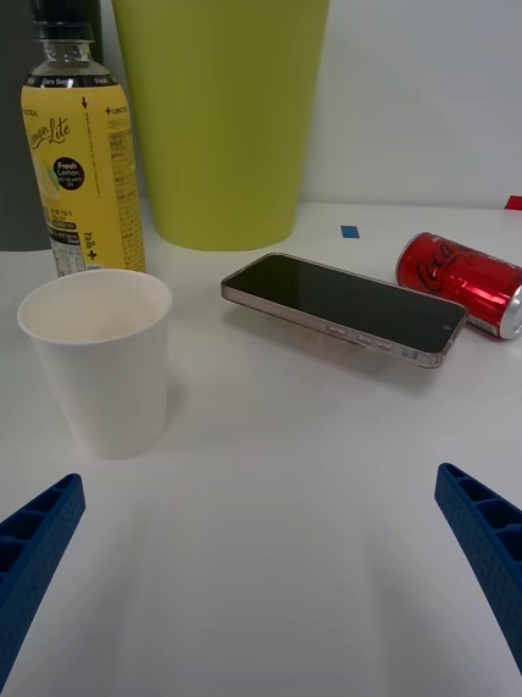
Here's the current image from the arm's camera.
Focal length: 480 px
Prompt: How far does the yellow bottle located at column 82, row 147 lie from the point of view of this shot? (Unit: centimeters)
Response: 28.1

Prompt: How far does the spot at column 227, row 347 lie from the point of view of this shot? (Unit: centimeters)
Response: 34.7

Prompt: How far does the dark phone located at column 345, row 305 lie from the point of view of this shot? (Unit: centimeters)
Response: 32.3

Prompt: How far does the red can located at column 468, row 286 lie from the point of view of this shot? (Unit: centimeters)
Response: 36.0

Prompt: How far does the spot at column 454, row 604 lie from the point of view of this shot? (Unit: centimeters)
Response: 19.8

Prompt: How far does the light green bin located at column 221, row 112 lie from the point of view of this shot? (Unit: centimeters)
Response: 40.6

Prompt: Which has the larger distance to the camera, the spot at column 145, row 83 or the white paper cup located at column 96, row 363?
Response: spot at column 145, row 83

